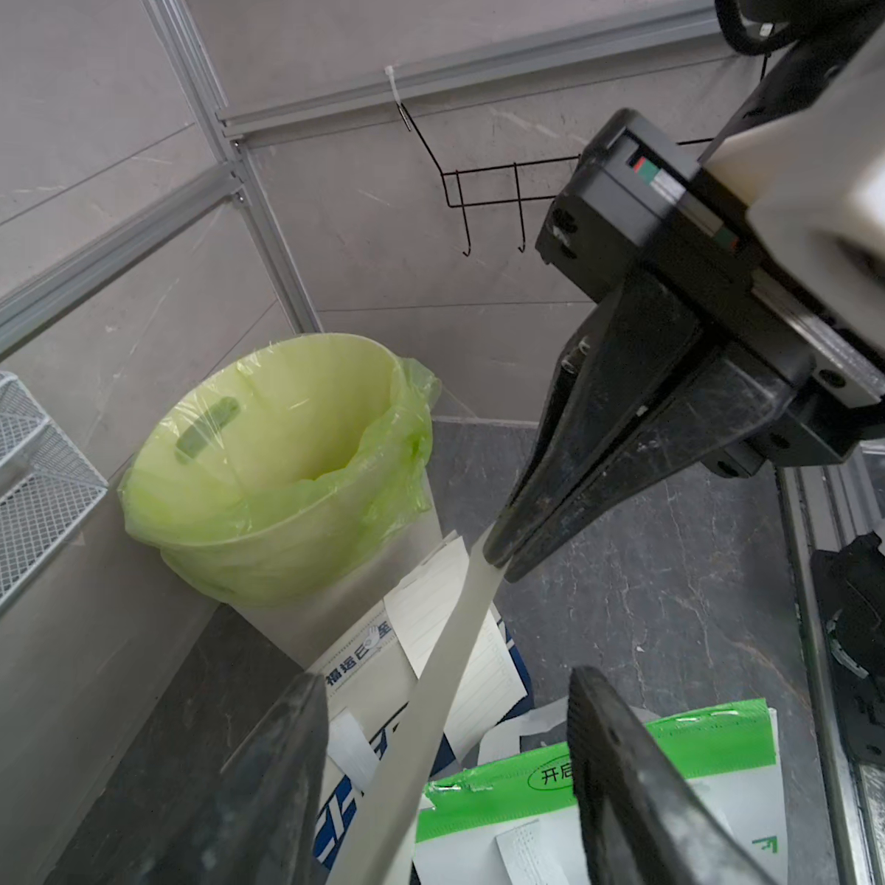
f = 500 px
(1) How far to the side of the end effector does the green oval label @ (551, 776) lie?
(a) left 0.05 metres (b) right 0.05 metres
Solution: (b) right 0.05 metres
(2) how far left or right do the fingers have to go to be in line with the lined white receipt @ (418, 603)
No need to be exact.
Solution: Left 0.02 metres.
(3) Measure how far the green oval label @ (551, 776) sits above or below the gripper's centerline in the wrist view.
(a) up 0.17 metres (b) down 0.17 metres
Solution: (b) down 0.17 metres
(4) Could you estimate how far the green oval label @ (551, 776) is from the camera?
(a) 1.02 metres (b) 0.64 metres (c) 0.25 metres (d) 0.40 metres
Solution: (c) 0.25 metres
